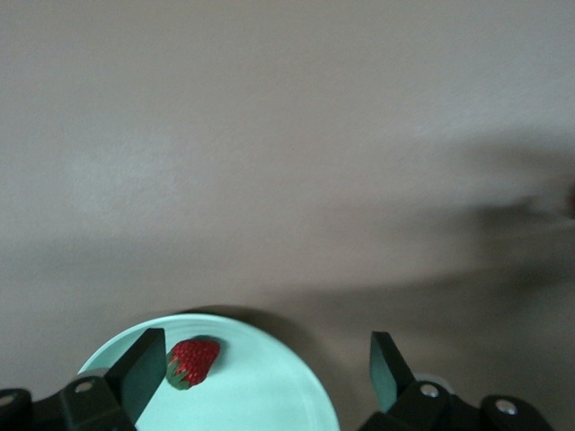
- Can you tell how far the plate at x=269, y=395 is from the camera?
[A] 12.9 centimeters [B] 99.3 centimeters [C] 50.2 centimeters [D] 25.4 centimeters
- [D]
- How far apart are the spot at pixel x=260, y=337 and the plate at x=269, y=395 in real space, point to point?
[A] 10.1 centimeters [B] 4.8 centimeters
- [B]
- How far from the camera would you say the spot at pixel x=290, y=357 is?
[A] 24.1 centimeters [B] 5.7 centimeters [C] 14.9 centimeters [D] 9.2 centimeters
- [A]
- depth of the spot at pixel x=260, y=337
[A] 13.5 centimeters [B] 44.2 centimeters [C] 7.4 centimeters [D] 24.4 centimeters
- [D]
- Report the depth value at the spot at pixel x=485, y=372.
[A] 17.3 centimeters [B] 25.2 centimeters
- [B]
